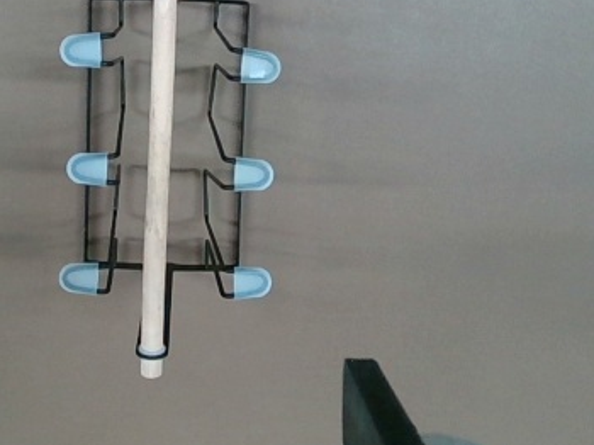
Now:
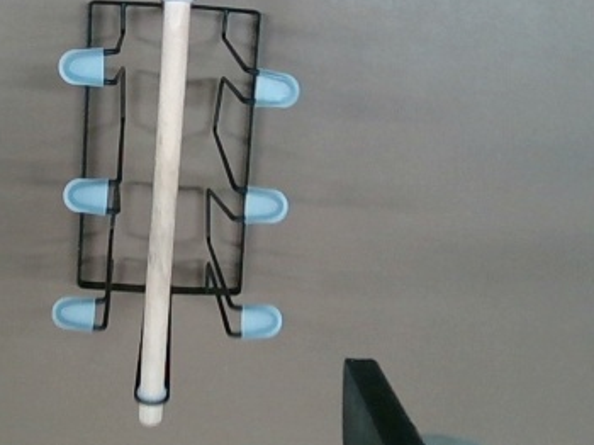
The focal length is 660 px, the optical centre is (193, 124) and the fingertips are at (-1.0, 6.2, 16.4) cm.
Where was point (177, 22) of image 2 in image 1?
[165, 5]
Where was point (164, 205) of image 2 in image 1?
[158, 173]
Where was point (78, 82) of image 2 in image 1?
[78, 64]
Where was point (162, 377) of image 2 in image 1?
[161, 333]
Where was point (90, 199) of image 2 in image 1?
[92, 172]
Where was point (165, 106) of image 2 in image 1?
[157, 81]
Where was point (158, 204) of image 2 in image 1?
[153, 172]
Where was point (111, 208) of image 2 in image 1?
[111, 180]
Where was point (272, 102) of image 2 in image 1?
[256, 79]
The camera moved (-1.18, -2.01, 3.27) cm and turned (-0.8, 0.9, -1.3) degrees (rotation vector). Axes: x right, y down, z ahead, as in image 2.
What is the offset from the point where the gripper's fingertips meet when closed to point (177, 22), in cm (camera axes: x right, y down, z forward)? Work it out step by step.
Match in image 1: (165, 5)
Lens distortion: small
Without the rotation = (165, 5) rotated by (0.8, -0.9, 1.3) degrees = (157, -5)
Parallax in y = -5 − 22 = -27 px
Pixels from centre = -5 − 124 = -129 px
Depth = (focal length × move down − pixels from centre × move ahead) / parallax = (660 × (-2.01) − (-129) × 3.27) / (-27) = (-1326.6 − (-421.83)) / (-27) = -904.77 / (-27) = 33.5 cm
Right of the camera = (x − centre x) × depth / focal length = (177 − 193) × 33.5 / 660 = -0.8 cm
Down from the camera = (y − centre y) × depth / focal length = (22 − 124) × 33.5 / 660 = -5.2 cm
From the fingertips = (right, down, depth) − fingertips = (-0.8, -5.2, 33.5) − (-1.0, 6.2, 16.4) = (0.2, -11.4, 17.1) cm
Between the fingers? no
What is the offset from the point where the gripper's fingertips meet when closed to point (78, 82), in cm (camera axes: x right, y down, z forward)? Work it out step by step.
Match in image 1: (78, 64)
Lens distortion: small
Without the rotation = (78, 64) rotated by (0.8, -0.9, 1.3) degrees = (69, 52)
Parallax in y = 52 − 82 = -30 px
Pixels from centre = 52 − 124 = -72 px
Depth = (focal length × move down − pixels from centre × move ahead) / parallax = (660 × (-2.01) − (-72) × 3.27) / (-30) = (-1326.6 − (-235.44)) / (-30) = -1091.16 / (-30) = 36.4 cm
Right of the camera = (x − centre x) × depth / focal length = (78 − 193) × 36.4 / 660 = -6.3 cm
Down from the camera = (y − centre y) × depth / focal length = (82 − 124) × 36.4 / 660 = -2.3 cm
From the fingertips = (right, down, depth) − fingertips = (-6.3, -2.3, 36.4) − (-1.0, 6.2, 16.4) = (-5.3, -8.5, 20.0) cm
Between the fingers? no
